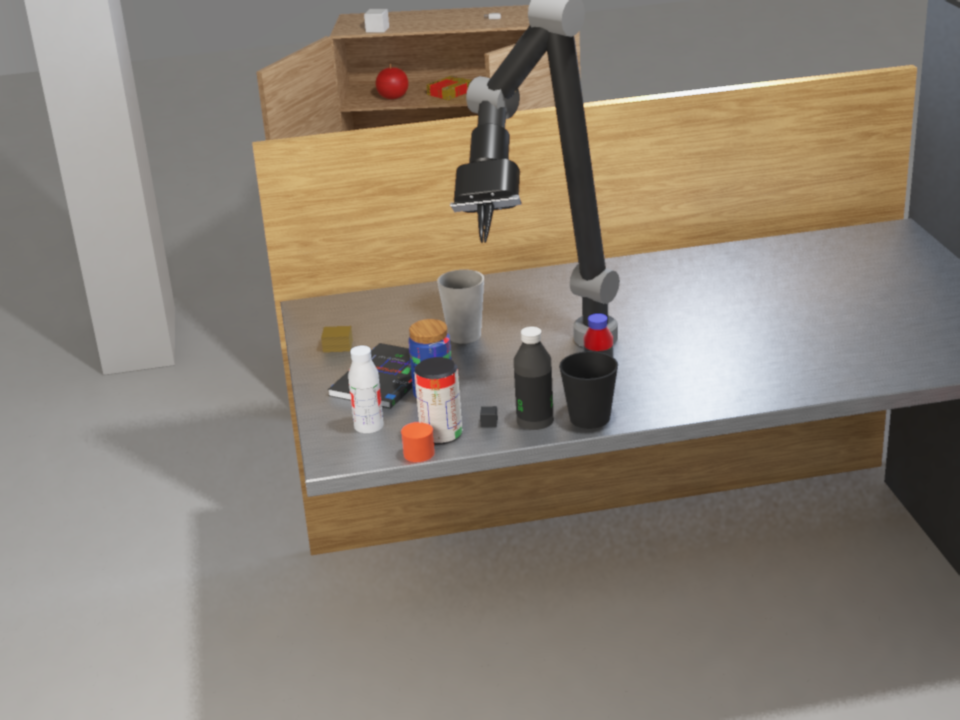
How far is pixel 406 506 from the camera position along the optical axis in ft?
10.010

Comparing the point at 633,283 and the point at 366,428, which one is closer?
the point at 366,428

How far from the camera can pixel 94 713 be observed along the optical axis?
2.667 metres

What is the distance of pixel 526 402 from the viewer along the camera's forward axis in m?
2.218

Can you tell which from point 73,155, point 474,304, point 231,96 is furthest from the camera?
point 231,96

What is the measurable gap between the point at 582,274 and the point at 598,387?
29.3 cm

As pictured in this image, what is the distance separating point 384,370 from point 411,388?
0.215 feet

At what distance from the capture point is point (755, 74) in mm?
5770

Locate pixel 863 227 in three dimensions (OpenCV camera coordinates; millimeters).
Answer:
(762, -263, 2841)

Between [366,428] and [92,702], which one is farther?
[92,702]

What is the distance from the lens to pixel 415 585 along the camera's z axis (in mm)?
2952

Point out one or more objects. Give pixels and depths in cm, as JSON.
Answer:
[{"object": "bottle", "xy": [533, 382], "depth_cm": 219.8}]

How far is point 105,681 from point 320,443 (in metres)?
0.842

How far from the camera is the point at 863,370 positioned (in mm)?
2342

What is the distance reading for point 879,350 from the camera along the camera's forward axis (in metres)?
2.398

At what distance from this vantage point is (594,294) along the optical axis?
7.906ft

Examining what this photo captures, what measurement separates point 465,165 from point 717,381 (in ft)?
1.792

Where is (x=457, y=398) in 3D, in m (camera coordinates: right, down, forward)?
(-0.035, 0.059, 2.199)
